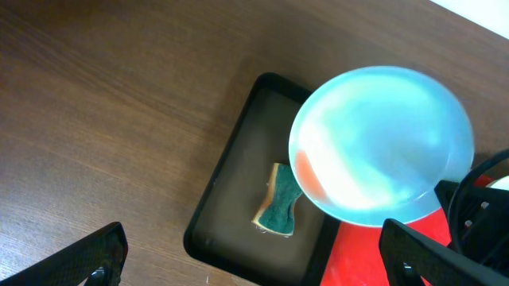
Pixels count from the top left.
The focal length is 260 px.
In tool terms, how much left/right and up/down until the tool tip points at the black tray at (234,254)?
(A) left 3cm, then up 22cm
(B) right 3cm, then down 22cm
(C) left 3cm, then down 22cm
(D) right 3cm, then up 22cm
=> C
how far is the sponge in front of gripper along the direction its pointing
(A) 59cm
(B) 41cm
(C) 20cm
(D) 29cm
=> C
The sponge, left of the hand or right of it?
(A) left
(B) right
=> B
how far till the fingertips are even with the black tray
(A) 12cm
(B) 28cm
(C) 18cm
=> C
